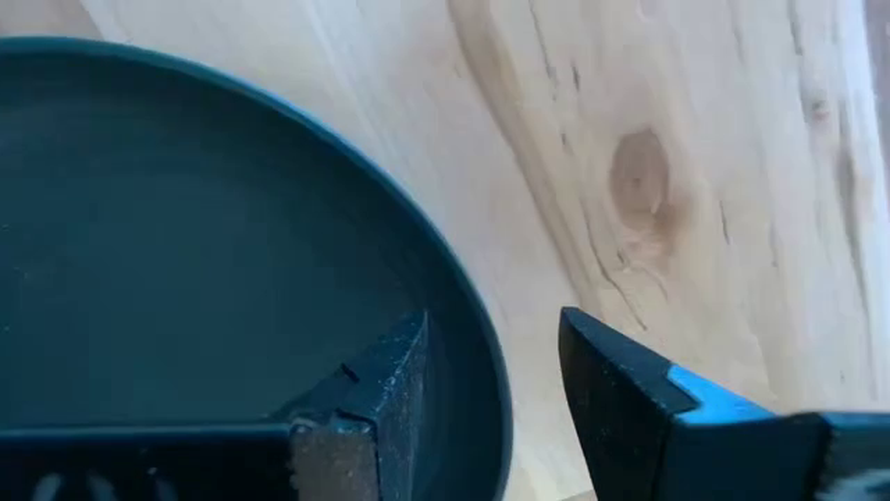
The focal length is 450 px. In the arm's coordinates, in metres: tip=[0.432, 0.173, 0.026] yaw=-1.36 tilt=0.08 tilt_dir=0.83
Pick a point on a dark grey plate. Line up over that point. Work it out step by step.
Dark grey plate: at (220, 252)
Spot straight below the gripper: (492, 282)
Error right in the picture ≈ -0.079 m
Error up in the picture ≈ 0.011 m
Picture right, in the arm's axes = (cos(yaw), sin(yaw)) = (cos(-1.36), sin(-1.36)) = (0.209, -0.978)
Picture up, in the arm's axes = (-sin(yaw), cos(yaw)) = (0.978, 0.209)
Move = error right × picture right + error up × picture up = -0.079 × (0.209, -0.978) + 0.011 × (0.978, 0.209) = (-0.006, 0.080) m
New position = tip + move = (0.432, 0.173) + (-0.006, 0.080) = (0.426, 0.253) m
Length of the move = √((-0.006)² + 0.080²) = 0.080 m
Lined up before moving (within 0.02 m)? 0.080 ≥ 0.02, so no
